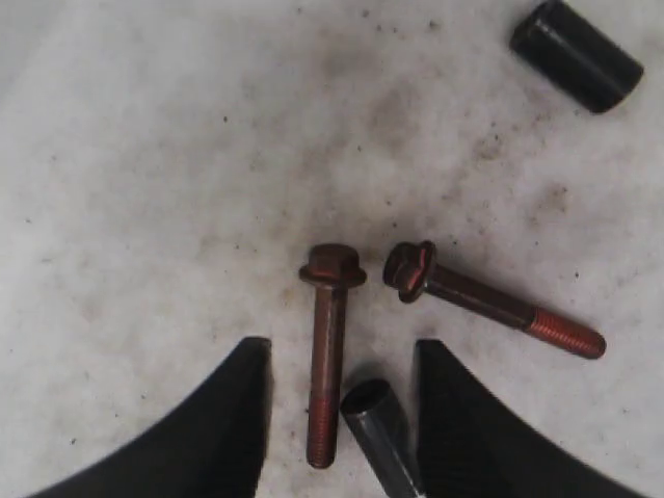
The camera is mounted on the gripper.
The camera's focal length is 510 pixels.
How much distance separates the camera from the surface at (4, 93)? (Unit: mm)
149 millimetres.
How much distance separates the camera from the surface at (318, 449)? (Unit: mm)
168 millimetres.
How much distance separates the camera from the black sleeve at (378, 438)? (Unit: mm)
159 millimetres.
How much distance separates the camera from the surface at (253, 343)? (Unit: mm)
109 millimetres.
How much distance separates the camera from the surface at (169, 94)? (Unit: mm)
150 millimetres.
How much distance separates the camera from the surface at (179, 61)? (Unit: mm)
149 millimetres.
